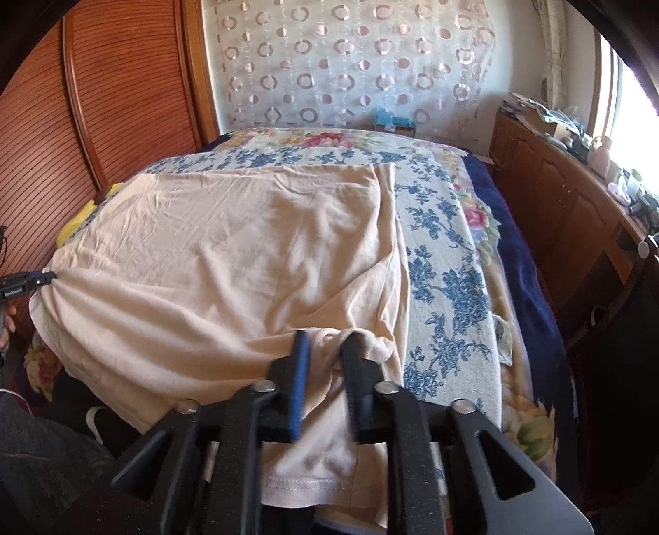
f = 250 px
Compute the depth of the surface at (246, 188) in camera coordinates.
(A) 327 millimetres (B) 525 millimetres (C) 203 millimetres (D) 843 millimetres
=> A
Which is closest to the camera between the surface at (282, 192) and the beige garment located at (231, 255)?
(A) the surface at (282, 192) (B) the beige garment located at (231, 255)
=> B
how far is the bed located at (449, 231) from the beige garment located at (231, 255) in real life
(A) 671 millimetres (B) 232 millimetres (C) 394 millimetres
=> B
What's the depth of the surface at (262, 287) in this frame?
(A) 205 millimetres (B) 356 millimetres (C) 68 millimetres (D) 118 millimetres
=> A
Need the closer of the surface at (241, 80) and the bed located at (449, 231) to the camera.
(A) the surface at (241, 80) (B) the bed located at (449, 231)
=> B
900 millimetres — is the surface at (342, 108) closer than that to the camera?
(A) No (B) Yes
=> A
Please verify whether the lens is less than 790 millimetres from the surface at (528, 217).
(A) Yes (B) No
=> B
